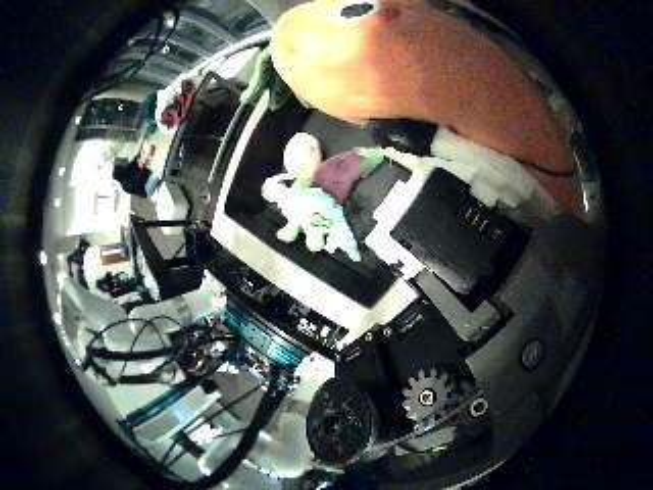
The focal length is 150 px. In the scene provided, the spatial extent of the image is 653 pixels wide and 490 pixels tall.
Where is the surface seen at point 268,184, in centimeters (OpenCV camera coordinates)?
(-12.9, -13.2, 33.3)

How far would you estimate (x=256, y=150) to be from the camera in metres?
0.303

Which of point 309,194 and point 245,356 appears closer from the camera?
point 309,194

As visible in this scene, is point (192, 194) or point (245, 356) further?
point (192, 194)

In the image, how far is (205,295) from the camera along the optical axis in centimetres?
43.0

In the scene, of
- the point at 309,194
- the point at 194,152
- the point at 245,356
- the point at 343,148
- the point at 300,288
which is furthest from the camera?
the point at 194,152

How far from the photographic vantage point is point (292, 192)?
0.282m

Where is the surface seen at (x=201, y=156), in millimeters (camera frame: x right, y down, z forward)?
(-1603, -1113, 1480)

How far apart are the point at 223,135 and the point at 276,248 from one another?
1.931 metres

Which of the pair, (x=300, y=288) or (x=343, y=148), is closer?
(x=343, y=148)

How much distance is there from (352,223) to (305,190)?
0.146 m

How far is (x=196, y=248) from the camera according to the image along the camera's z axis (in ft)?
3.635

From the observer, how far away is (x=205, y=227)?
113.3cm

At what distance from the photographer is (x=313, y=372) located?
362 millimetres

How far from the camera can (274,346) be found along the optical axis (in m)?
0.427

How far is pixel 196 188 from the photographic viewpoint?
1565mm

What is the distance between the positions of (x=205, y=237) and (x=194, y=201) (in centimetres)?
91.0

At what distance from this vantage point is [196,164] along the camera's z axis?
151.2 cm

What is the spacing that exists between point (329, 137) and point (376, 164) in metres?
0.151

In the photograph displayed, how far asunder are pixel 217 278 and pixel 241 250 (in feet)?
0.478

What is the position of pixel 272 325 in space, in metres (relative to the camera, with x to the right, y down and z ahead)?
(-0.156, 0.254, 0.416)

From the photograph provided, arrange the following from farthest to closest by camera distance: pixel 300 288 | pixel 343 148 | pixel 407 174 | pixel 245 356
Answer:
1. pixel 245 356
2. pixel 300 288
3. pixel 343 148
4. pixel 407 174

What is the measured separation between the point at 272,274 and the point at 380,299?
0.342 metres
